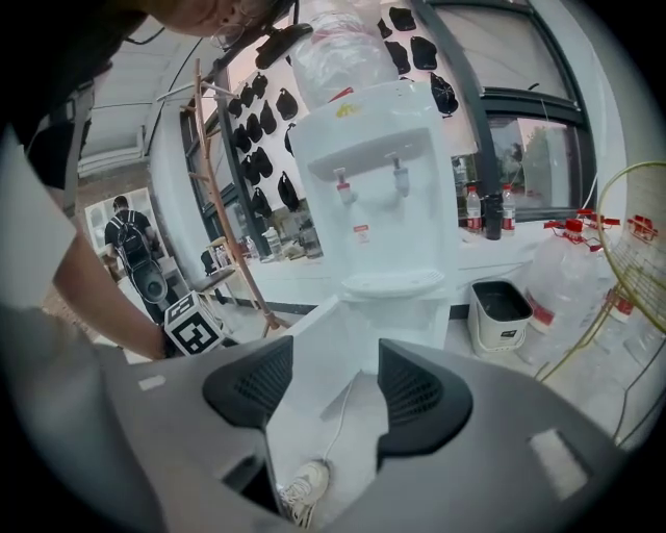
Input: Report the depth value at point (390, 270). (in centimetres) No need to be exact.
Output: It's about 37cm away.
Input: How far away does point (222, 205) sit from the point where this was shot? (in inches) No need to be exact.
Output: 23in or so.
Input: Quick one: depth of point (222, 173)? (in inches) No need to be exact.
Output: That's 47in.
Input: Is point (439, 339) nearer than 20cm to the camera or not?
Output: No
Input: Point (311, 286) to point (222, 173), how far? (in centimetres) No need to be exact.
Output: Somewhere around 142cm.
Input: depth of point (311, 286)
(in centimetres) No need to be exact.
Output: I'd estimate 93cm.
